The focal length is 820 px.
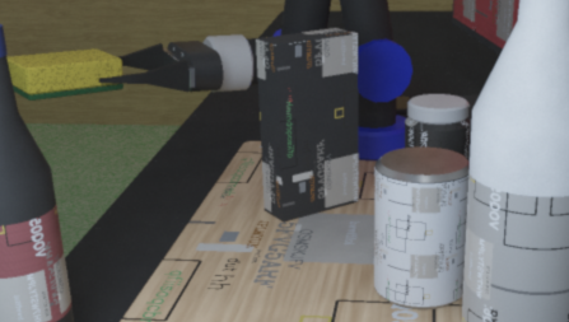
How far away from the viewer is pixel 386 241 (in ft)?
2.028

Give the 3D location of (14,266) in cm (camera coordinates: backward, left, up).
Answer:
(-52.7, 16.8, -6.6)

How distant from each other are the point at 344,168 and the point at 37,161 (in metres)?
0.359

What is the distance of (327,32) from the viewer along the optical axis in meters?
0.790

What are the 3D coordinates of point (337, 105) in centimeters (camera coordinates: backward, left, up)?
(-79.2, -5.2, 5.3)

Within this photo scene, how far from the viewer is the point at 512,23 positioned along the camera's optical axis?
104.2cm

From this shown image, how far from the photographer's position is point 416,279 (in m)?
0.612

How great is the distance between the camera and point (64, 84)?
87.5 centimetres

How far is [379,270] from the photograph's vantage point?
2.081 feet

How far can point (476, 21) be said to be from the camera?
3.941 ft

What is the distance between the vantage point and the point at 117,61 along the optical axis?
0.902 meters

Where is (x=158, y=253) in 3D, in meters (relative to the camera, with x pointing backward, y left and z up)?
(-0.741, 0.112, -0.083)

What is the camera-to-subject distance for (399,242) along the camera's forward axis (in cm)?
60.9
